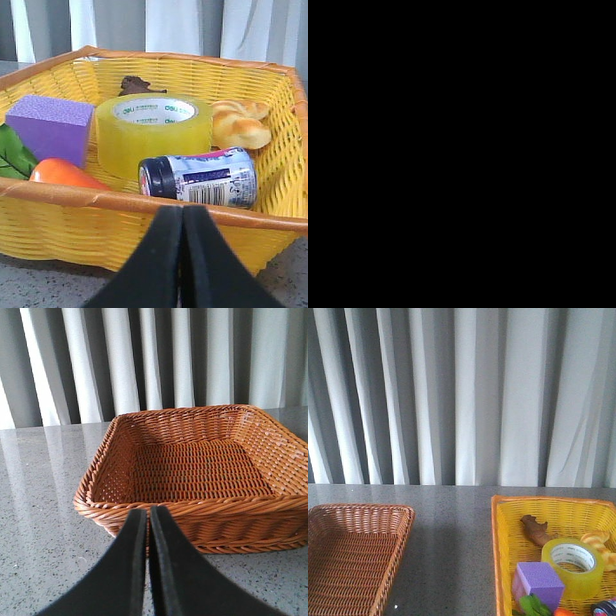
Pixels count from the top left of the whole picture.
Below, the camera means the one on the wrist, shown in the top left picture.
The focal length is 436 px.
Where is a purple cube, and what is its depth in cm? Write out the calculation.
Position in the image: (50, 127)
Edge pixels: (5, 121), (88, 136)
Span in pixels = sqrt((88 - 5)^2 + (136 - 121)^2) = 84 px
Real span ≈ 6.0 cm
Depth = focal length * real span / span in pixels = 436 * 6.0 / 84 = 31.1 cm
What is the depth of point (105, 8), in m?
0.745
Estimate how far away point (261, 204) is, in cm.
32.7
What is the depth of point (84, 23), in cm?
74.6
